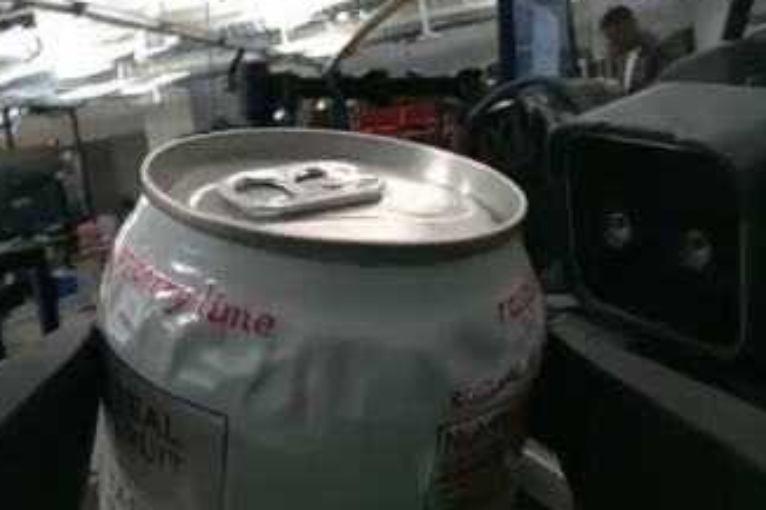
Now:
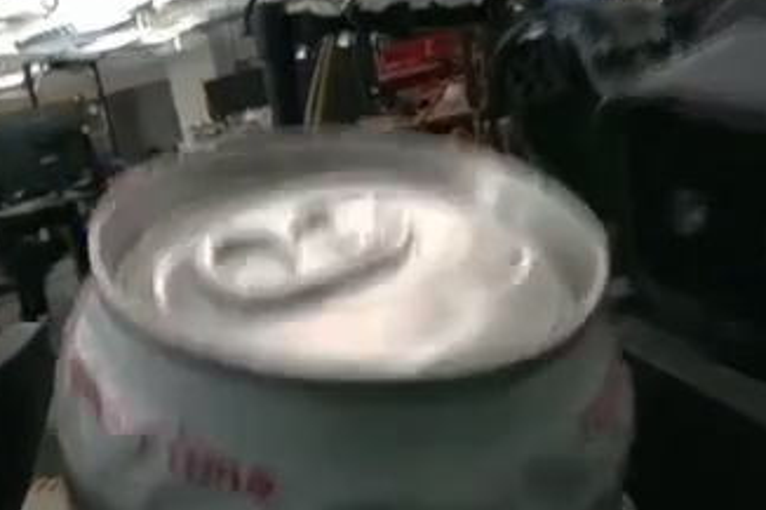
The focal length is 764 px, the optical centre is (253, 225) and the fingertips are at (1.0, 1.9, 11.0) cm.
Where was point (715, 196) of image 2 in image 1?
[637, 214]
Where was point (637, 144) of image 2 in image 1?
[577, 171]
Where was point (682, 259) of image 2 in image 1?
[611, 271]
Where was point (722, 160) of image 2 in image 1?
[643, 183]
